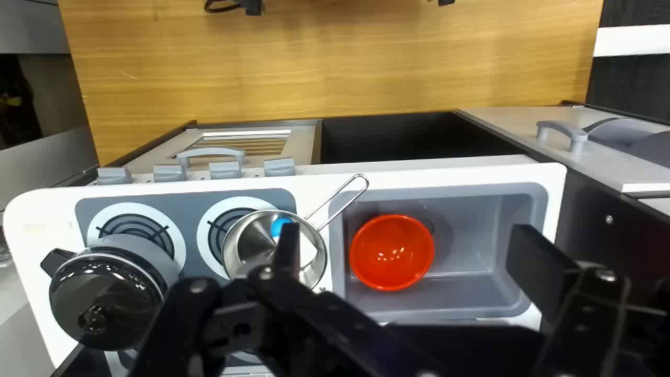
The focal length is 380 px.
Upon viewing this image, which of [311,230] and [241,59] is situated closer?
[311,230]

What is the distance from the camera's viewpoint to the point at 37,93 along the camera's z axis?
107.2 cm

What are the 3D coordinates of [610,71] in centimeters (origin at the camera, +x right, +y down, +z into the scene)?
(62.0, -26.7, 86.6)

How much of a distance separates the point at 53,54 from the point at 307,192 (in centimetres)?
100.5

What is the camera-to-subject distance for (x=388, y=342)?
0.080 m

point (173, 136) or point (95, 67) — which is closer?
point (173, 136)

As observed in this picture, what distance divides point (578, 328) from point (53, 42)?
1.237 meters

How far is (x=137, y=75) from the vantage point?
883 mm

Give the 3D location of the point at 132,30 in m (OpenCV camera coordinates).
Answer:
(-0.449, -0.355, 0.851)

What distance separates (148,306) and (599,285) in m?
0.423

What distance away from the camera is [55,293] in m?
0.409

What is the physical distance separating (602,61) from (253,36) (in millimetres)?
781

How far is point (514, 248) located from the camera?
15.6 centimetres

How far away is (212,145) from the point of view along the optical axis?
712mm

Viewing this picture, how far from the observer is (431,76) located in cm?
89.1

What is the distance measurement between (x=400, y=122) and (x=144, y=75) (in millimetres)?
596

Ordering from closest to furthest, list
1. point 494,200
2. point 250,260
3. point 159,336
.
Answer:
point 159,336 → point 250,260 → point 494,200

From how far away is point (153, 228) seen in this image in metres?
0.454

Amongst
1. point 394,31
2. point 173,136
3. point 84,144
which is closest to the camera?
point 173,136

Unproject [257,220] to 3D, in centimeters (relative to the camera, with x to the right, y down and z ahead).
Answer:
(-9.0, 3.5, 44.4)

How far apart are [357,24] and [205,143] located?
423 millimetres

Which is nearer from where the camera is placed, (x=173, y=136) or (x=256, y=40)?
(x=173, y=136)

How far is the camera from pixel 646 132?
453mm
